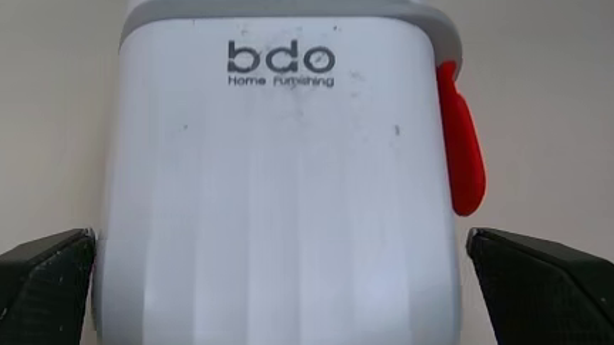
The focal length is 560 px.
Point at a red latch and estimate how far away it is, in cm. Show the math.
Pixel: (459, 138)
Endpoints: (453, 63), (471, 213)
Span in pixels = √((471 − 453)² + (213 − 63)²) = 151 px
Physical span ≈ 3.2 cm
Distance = focal length × physical span ÷ span in pixels = 560 × 3.2 ÷ 151 = 11.9 cm
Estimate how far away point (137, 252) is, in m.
0.087
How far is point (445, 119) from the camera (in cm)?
11.2
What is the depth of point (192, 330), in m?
0.080
